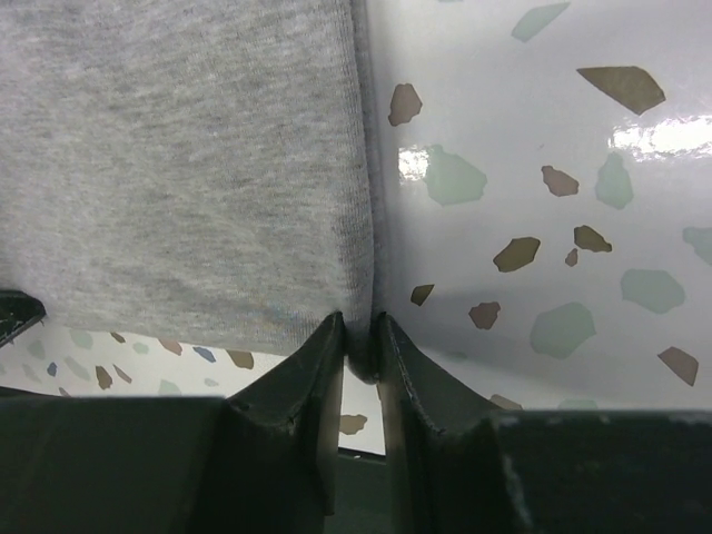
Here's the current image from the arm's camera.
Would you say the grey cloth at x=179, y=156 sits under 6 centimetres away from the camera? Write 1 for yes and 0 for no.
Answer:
0
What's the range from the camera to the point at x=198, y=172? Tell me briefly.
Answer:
It's about 13.7 centimetres away.
